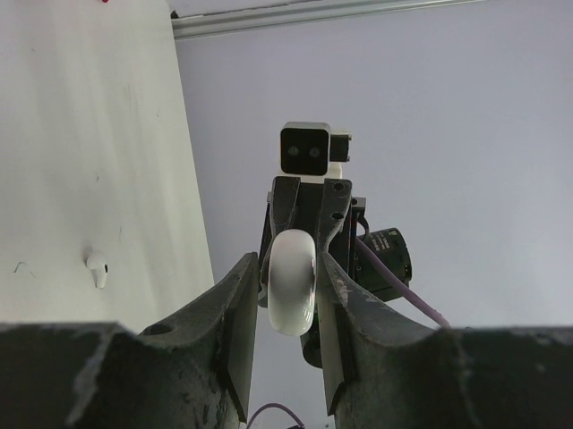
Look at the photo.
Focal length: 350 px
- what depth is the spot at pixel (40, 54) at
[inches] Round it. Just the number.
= 10
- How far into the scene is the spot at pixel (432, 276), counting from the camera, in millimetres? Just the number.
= 804
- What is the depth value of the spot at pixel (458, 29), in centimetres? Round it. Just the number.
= 75
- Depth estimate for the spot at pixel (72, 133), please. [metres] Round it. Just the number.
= 0.28
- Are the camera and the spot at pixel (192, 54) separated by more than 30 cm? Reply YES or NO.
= YES
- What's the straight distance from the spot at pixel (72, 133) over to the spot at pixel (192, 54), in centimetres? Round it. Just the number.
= 53
